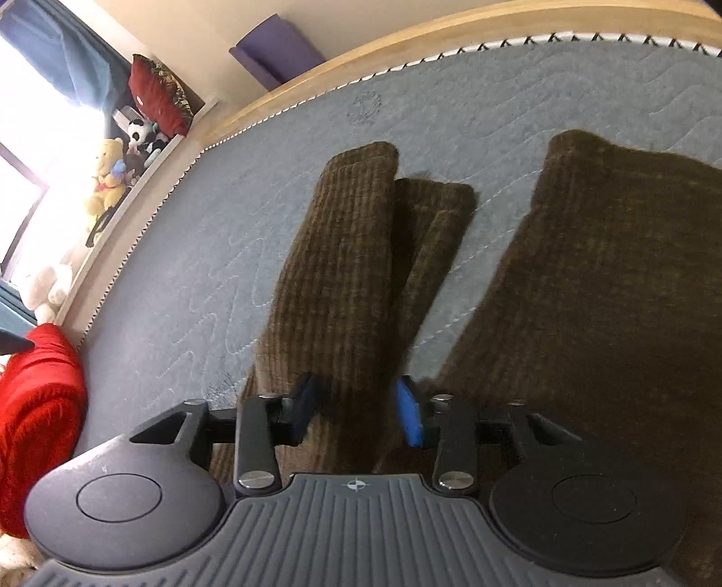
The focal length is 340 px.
How far is the surface at (151,230) from me, looking through this camera? I need it in centimetres. Answer: around 99.5 centimeters
The surface at (465,289) is it farther from camera than the surface at (312,9)? (Y/N) Answer: N
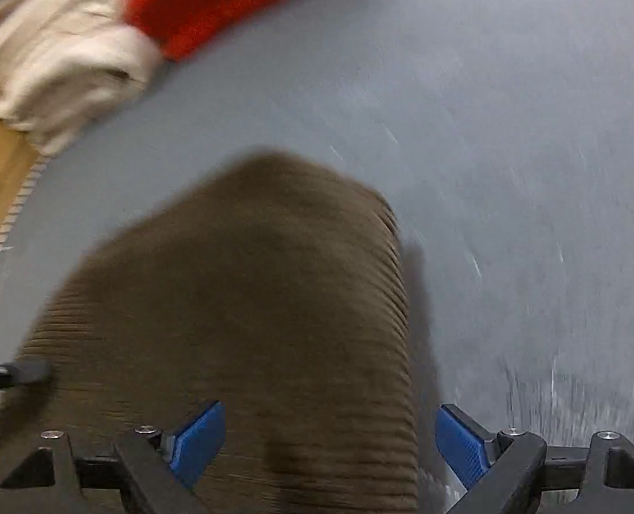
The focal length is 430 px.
How far is the surface at (163,77) from me, looking through this camera? I need it in centimetres. Answer: around 93.3 centimeters
The surface at (599,344) is it farther from camera than the surface at (544,230)? (Y/N) Answer: N
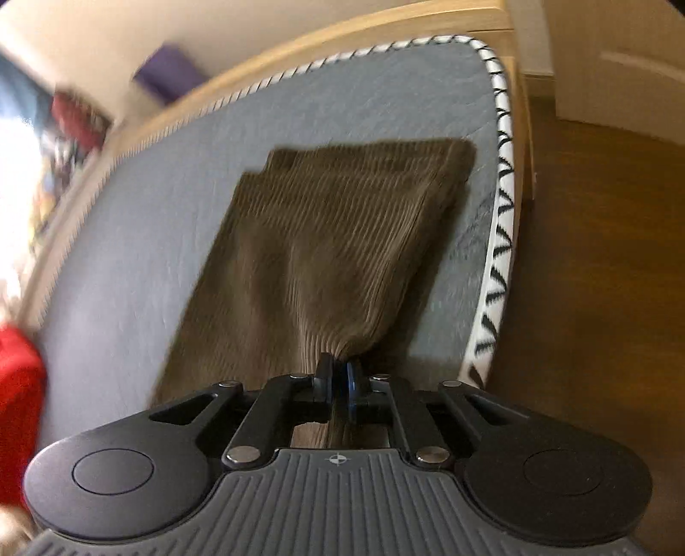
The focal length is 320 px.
How far is the surface at (447,32) from me, looking through this camera? I need it in centimetres. Answer: around 33.1 centimeters
The surface at (355,13) is it farther from camera than the surface at (466,32)? (Y/N) Answer: Y
